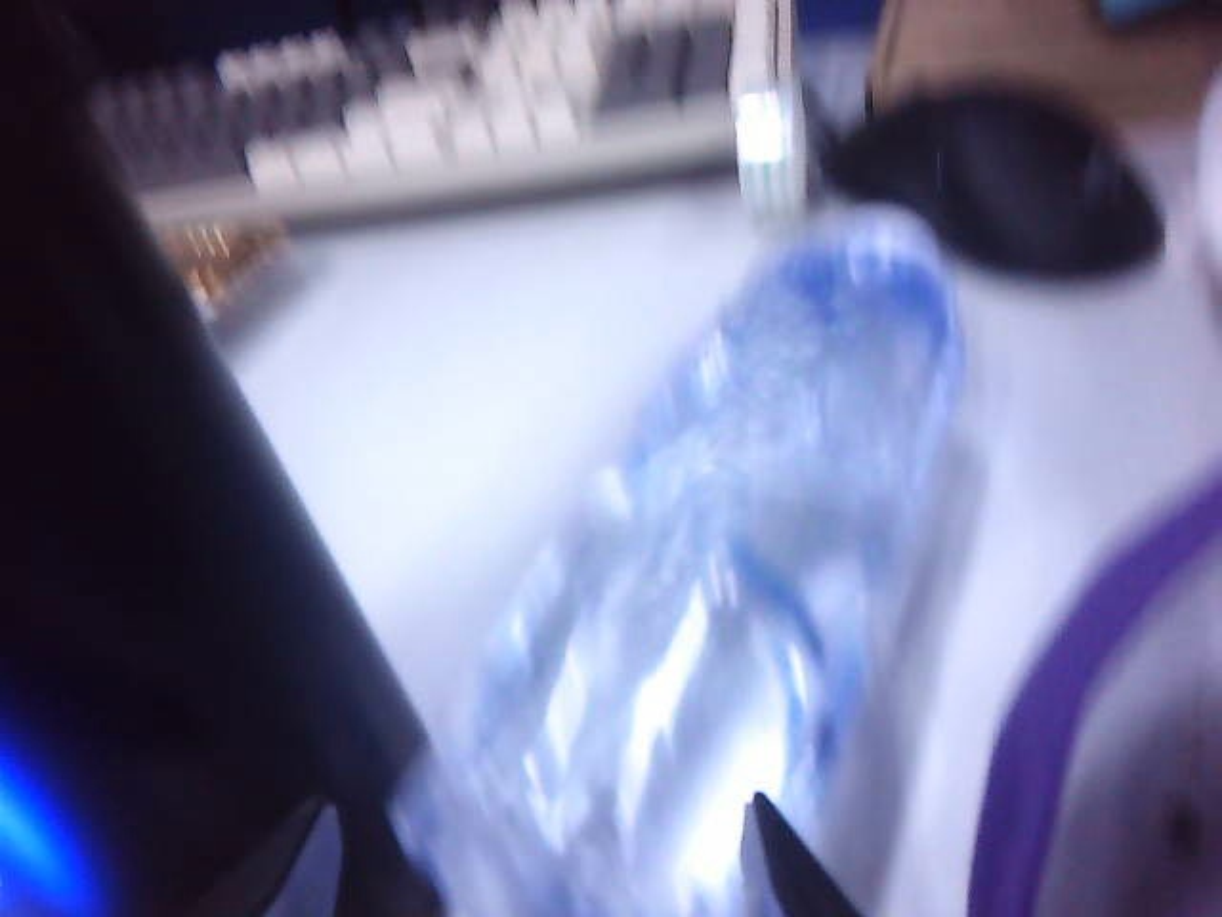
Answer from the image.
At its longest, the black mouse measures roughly 9.8 centimeters.
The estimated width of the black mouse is 5.4 centimeters.
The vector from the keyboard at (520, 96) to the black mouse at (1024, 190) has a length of 22.1 centimeters.
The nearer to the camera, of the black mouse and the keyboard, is the black mouse.
